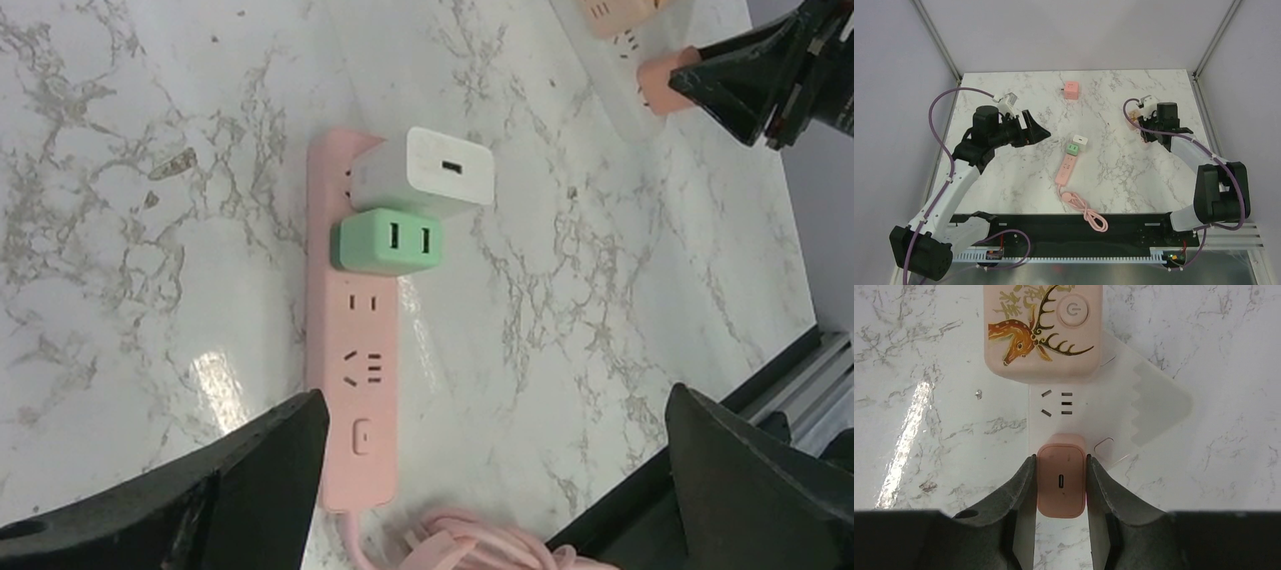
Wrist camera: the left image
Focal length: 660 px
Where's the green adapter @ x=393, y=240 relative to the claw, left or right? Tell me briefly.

The green adapter @ x=393, y=240 lies to the gripper's left.

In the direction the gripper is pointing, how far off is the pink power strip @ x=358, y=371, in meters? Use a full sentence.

The fingertips would draw even with the pink power strip @ x=358, y=371 after a forward move of 0.121 m.

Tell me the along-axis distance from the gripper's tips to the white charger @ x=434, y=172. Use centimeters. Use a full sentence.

To be level with the white charger @ x=434, y=172, the gripper must still advance 17.8 cm.

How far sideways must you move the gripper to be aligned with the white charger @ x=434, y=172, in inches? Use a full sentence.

The off-center distance of the white charger @ x=434, y=172 from the gripper centerline is 1.2 in left.

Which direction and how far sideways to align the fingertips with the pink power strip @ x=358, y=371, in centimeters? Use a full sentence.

The left/right gap between the gripper fingers and the pink power strip @ x=358, y=371 measures 7.4 cm left.

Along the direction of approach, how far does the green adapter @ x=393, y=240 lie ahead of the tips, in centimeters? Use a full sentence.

The green adapter @ x=393, y=240 lies ahead of the gripper tips, along the gripper axis, by 14.9 cm.

